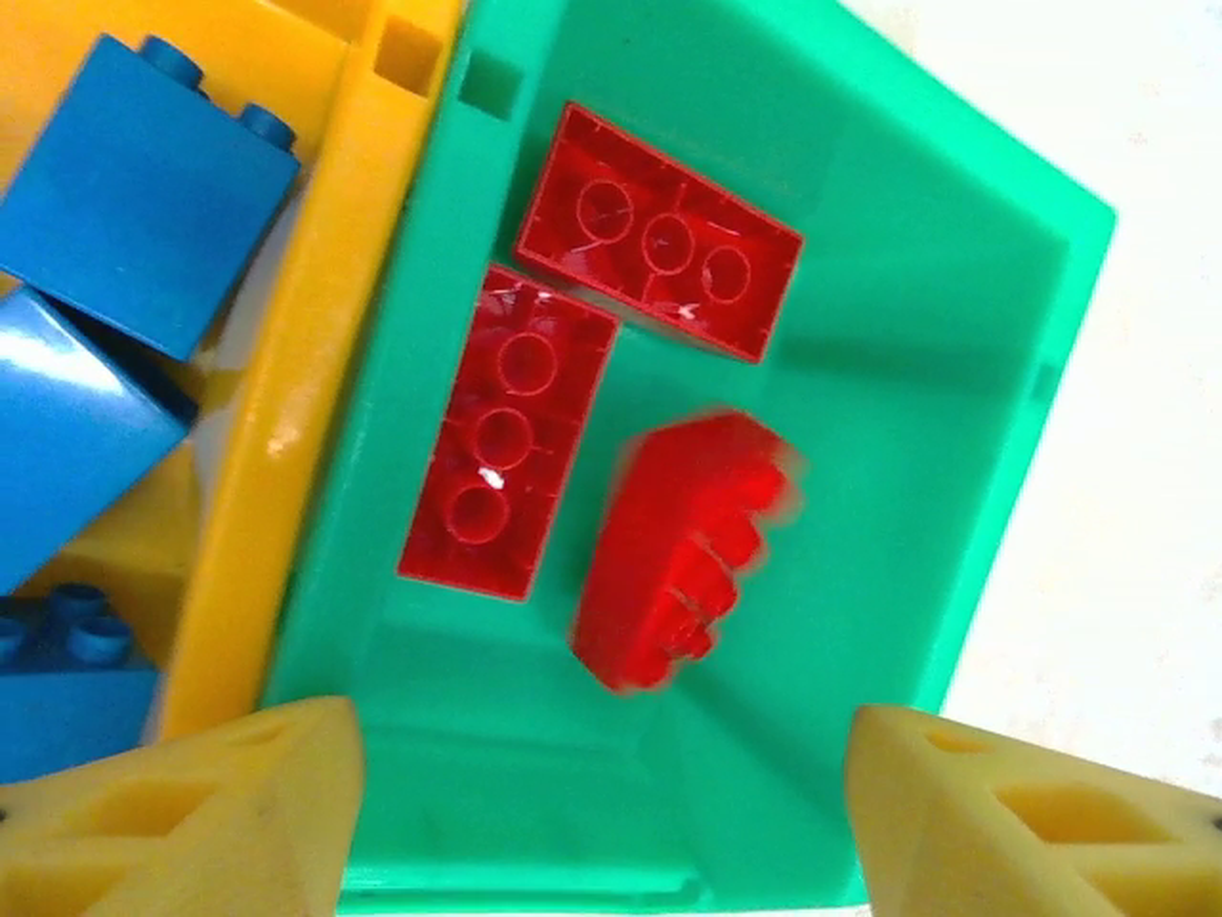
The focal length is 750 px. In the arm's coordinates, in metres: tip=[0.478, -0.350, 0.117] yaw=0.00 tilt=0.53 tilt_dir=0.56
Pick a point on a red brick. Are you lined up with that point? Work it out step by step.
Red brick: pixel (684, 554)
Spot straight below the gripper: (460, 581)
Gap right in the image: about 0.041 m
Gap up in the image: about 0.005 m
Image right, in the arm's axes = (cos(yaw), sin(yaw)) = (cos(0.00), sin(0.00)) = (1.000, 0.000)
Image up, in the arm's axes = (-sin(yaw), cos(yaw)) = (0.000, 1.000)
Move = gap right * image right + gap up * image up = 0.041 * (1.000, 0.000) + 0.005 * (0.000, 1.000) = (0.041, 0.005) m
Goal = tip + move = (0.478, -0.350) + (0.041, 0.005) = (0.519, -0.345) m
Length of the move = sqrt(0.041^2 + 0.005^2) = 0.041 m
Lined up (within 0.02 m)? 0.041 >= 0.02, so no
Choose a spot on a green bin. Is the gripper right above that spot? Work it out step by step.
Green bin: pixel (993, 363)
Spot straight below the gripper: (460, 581)
Gap right in the image: about 0.092 m
Gap up in the image: about 0.044 m
Image right, in the arm's axes = (cos(yaw), sin(yaw)) = (cos(0.00), sin(0.00)) = (1.000, 0.000)
Image up, in the arm's axes = (-sin(yaw), cos(yaw)) = (0.000, 1.000)
Move = gap right * image right + gap up * image up = 0.092 * (1.000, 0.000) + 0.044 * (0.000, 1.000) = (0.092, 0.044) m
Goal = tip + move = (0.478, -0.350) + (0.092, 0.044) = (0.570, -0.306) m
Length of the move = sqrt(0.092^2 + 0.044^2) = 0.102 m
Lined up (within 0.02 m)? 0.102 >= 0.02, so no
